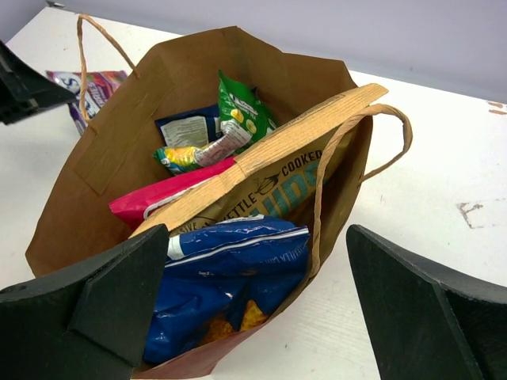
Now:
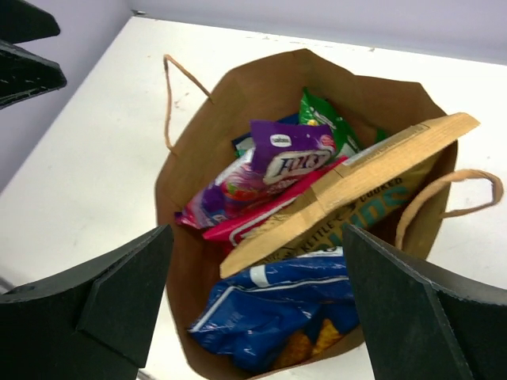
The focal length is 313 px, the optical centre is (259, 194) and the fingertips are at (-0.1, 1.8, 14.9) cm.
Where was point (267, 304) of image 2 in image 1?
[184, 284]
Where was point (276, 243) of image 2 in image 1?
[193, 210]
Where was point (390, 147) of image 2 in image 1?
[310, 113]
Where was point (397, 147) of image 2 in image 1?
[315, 113]
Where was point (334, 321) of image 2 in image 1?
[258, 301]
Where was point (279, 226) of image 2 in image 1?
[196, 191]
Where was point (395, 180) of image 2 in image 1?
[316, 152]
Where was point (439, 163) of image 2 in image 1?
[355, 142]
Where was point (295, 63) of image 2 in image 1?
[224, 44]
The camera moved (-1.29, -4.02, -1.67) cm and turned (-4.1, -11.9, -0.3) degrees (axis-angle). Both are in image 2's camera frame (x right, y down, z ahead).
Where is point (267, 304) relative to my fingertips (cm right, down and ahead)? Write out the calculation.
Match in image 1: (184, 284)
Lens distortion: small
Without the rotation = (184, 284) rotated by (4.1, 11.9, 0.3) degrees = (251, 258)
Shift in y = 258 - 304 = -46 px
Pixels from centre = 258 - 194 = 64 px
Depth = (focal length * move down - pixels from centre * move ahead) / shift = (313 * (-4.02) - 64 * (-1.67)) / (-46) = (-1258.26 - (-106.88)) / (-46) = -1151.38 / (-46) = 25.0 cm
Right of the camera = (x - centre x) * depth / focal length = (267 - 259) * 25.0 / 313 = 0.6 cm
Down from the camera = (y - centre y) * depth / focal length = (304 - 194) * 25.0 / 313 = 8.8 cm
From the fingertips = (right, down, depth) - fingertips = (0.6, 8.8, 25.0) - (-0.1, 1.8, 14.9) = (0.7, 7.0, 10.1) cm
Between the fingers? no
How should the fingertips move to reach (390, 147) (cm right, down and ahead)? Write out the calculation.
Match in image 1: (310, 113)
Lens distortion: small
Without the rotation = (310, 113) rotated by (4.1, 11.9, 0.3) degrees = (383, 83)
Shift in y = 83 - 147 = -64 px
Pixels from centre = 83 - 194 = -111 px
Depth = (focal length * move down - pixels from centre * move ahead) / shift = (313 * (-4.02) - (-111) * (-1.67)) / (-64) = (-1258.26 - 185.37) / (-64) = -1443.63 / (-64) = 22.6 cm
Right of the camera = (x - centre x) * depth / focal length = (390 - 259) * 22.6 / 313 = 9.5 cm
Down from the camera = (y - centre y) * depth / focal length = (147 - 194) * 22.6 / 313 = -3.4 cm
From the fingertips = (right, down, depth) - fingertips = (9.5, -3.4, 22.6) - (-0.1, 1.8, 14.9) = (9.6, -5.2, 7.7) cm
Between the fingers? no
